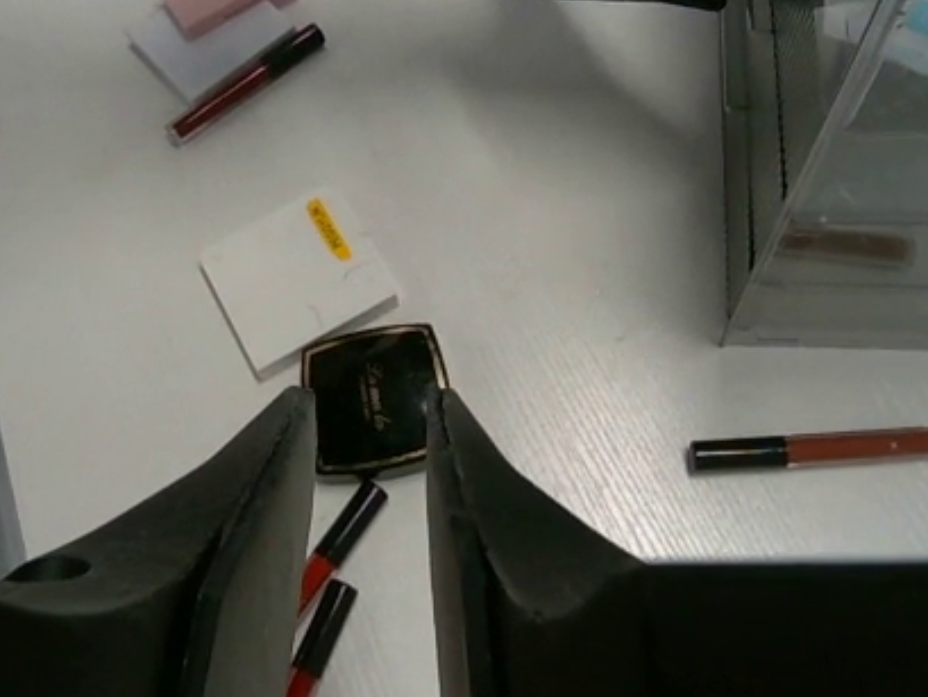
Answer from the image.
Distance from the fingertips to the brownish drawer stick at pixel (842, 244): 24.1cm.
